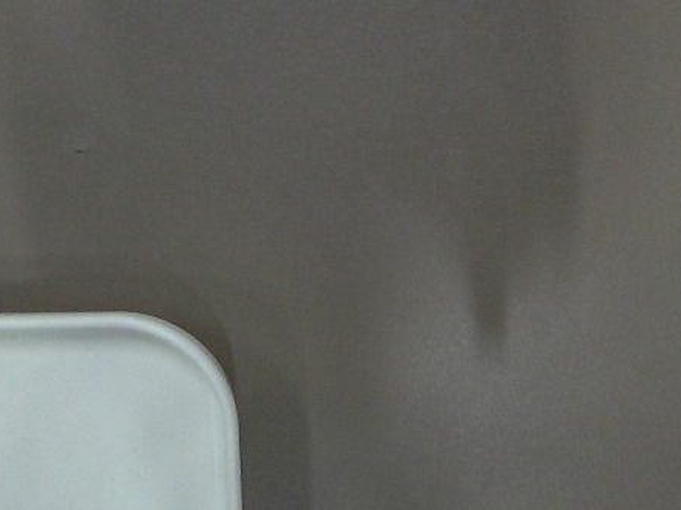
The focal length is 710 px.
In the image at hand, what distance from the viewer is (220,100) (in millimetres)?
202

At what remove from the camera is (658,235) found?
207mm

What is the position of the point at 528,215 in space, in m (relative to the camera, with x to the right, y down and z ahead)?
(0.055, -0.012, 0.207)

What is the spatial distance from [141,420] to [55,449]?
1.15 inches

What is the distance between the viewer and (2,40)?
200mm

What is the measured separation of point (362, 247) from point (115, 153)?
0.08 metres

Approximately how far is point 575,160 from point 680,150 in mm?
29

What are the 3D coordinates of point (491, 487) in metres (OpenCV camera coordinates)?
(0.047, 0.072, 0.225)

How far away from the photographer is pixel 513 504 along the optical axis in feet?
0.74

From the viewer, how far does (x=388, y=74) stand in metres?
0.20

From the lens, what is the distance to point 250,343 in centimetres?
21.8

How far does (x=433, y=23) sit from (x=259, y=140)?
0.06m

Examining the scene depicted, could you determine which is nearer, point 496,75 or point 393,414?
point 496,75

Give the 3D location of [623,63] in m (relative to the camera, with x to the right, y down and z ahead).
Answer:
(0.079, -0.054, 0.197)

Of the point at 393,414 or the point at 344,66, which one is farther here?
the point at 393,414

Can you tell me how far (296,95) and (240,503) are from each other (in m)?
0.12

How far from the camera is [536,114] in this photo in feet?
0.66

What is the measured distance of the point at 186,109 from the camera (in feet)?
0.67

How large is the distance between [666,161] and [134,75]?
0.507ft

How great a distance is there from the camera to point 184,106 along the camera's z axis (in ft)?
0.67
